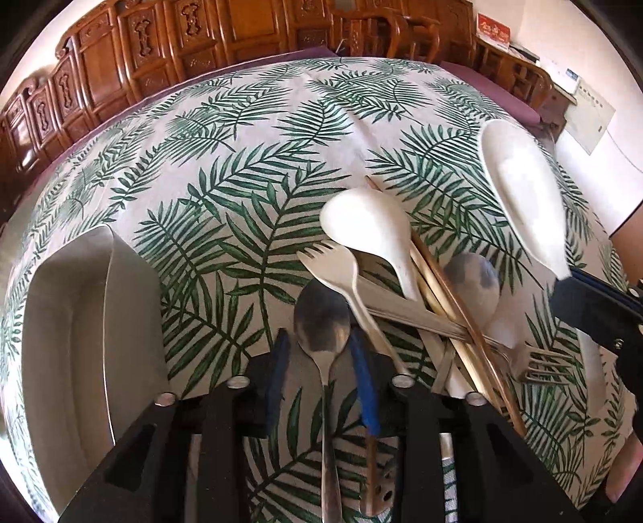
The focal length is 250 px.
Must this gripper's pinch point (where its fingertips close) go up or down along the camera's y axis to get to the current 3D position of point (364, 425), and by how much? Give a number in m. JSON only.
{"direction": "down", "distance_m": 0.043}

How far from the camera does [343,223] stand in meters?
0.142

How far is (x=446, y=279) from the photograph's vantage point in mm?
132

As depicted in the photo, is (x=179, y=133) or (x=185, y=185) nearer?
(x=185, y=185)

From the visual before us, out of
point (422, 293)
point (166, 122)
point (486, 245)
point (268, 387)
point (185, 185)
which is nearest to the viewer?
point (268, 387)

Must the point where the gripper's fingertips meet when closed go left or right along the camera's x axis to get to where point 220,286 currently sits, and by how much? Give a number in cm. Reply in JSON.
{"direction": "left", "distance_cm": 6.3}

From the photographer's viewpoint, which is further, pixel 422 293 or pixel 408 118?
pixel 408 118

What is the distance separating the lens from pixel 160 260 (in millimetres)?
154

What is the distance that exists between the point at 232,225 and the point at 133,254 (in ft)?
0.239

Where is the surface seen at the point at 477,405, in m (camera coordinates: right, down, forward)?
(0.052, 0.044, 0.062)

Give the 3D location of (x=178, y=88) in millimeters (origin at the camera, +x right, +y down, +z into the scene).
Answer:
(-542, -706, 622)

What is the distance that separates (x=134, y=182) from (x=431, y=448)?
310 mm

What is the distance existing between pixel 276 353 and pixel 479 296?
115 millimetres

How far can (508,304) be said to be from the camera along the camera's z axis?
13.5 centimetres

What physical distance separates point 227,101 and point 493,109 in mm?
447

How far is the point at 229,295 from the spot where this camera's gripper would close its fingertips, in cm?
6.0

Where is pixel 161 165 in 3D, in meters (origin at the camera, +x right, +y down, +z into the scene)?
(-0.173, -0.117, 0.207)

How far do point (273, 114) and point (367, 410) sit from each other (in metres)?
0.289

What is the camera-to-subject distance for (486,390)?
10.2 centimetres

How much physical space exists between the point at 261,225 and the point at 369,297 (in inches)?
3.55

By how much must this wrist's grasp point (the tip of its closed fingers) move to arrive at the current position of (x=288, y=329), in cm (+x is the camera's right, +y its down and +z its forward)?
(-1.8, -0.4, 0.2)

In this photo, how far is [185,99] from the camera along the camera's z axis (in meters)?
0.295

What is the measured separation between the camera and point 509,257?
0.152 m

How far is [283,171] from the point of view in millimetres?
189

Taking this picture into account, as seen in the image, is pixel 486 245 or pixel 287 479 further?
pixel 486 245

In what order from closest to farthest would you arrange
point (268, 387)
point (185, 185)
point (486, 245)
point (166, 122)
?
1. point (268, 387)
2. point (486, 245)
3. point (185, 185)
4. point (166, 122)

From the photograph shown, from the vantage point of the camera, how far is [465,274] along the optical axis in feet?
0.420
